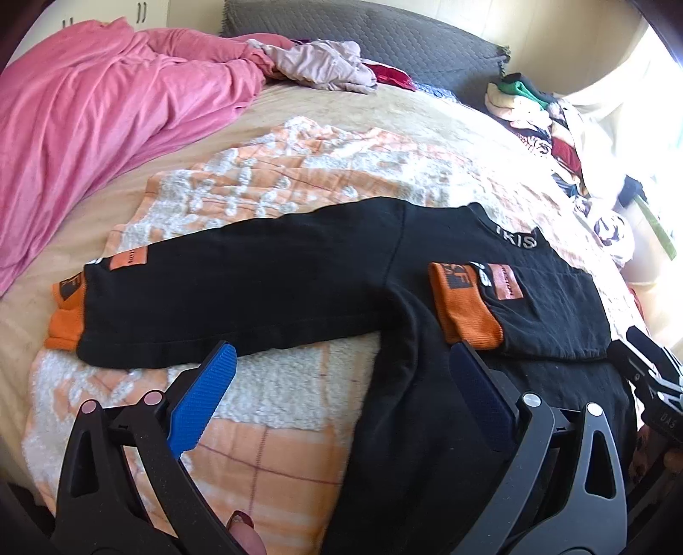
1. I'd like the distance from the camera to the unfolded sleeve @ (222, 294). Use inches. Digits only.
7.4
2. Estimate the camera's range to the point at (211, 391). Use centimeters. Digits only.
8.2
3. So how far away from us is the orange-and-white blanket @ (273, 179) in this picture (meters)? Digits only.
0.293
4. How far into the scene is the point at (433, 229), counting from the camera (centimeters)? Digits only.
28.4
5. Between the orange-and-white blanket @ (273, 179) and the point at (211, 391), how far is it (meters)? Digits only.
0.263
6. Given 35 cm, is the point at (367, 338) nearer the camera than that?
Yes.
